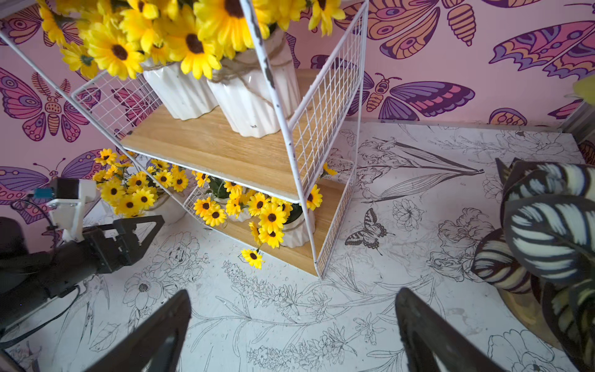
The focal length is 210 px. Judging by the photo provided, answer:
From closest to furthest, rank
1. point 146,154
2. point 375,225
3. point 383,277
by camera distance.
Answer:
point 146,154
point 383,277
point 375,225

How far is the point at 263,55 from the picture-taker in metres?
0.09

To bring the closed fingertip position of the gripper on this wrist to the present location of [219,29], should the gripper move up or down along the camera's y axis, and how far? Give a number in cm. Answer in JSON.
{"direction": "up", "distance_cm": 12.9}

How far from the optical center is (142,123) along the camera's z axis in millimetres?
313

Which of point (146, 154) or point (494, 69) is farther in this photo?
point (494, 69)

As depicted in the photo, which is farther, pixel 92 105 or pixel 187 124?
pixel 92 105

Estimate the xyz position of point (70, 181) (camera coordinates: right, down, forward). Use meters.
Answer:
(-0.332, -0.001, 0.312)

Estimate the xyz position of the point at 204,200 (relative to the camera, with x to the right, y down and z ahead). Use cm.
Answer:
(-15.2, 2.9, 36.0)

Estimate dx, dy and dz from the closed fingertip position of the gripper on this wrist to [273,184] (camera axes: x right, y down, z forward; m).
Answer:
(-0.018, -0.049, 0.098)

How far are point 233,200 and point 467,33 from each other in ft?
1.70

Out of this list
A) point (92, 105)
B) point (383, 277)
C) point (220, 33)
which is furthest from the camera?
point (92, 105)

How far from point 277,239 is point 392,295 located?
212mm

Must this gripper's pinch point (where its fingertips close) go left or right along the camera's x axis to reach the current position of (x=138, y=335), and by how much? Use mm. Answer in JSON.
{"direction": "left", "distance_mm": 51}

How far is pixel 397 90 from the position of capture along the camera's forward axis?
51.6 cm

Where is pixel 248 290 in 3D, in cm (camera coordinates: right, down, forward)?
(-8.3, 18.9, 39.2)

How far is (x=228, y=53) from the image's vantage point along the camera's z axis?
5.18 inches

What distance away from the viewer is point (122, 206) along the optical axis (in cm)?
40.0

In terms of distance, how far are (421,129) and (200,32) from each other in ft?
1.79

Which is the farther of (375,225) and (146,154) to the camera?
(375,225)

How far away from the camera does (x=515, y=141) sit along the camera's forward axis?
44.6 cm

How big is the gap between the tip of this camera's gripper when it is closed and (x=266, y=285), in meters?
0.33

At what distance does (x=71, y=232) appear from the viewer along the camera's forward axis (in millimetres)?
306

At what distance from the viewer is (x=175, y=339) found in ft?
0.28

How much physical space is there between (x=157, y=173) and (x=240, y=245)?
219 millimetres

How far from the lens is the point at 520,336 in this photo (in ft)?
0.93

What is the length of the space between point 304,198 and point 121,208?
402mm

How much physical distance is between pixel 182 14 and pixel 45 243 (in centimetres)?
82.5
